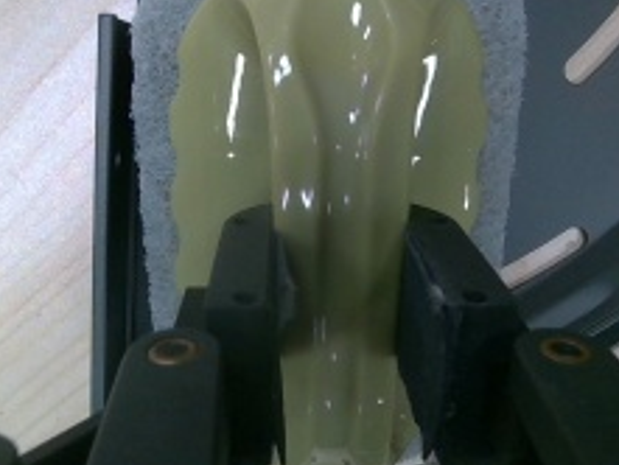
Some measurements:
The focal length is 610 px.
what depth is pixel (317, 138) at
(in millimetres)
91 mm
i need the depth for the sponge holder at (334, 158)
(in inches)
3.6 in
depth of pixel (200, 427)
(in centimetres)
5.9 cm
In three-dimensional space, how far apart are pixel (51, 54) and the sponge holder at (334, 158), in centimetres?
10.4 cm
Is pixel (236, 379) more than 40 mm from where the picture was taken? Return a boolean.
true
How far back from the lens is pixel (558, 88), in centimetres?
17.2 cm
